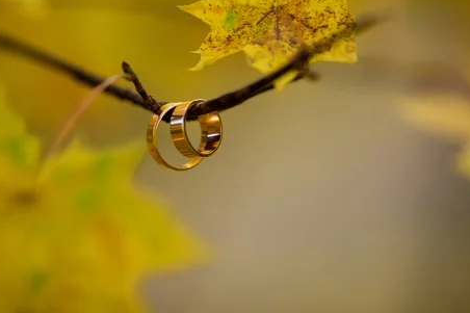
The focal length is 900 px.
Input: I'm curious how wide the gold ring near (155, 140) is.
[A] 0.03 metres
[B] 0.02 metres
Output: [B] 0.02 metres
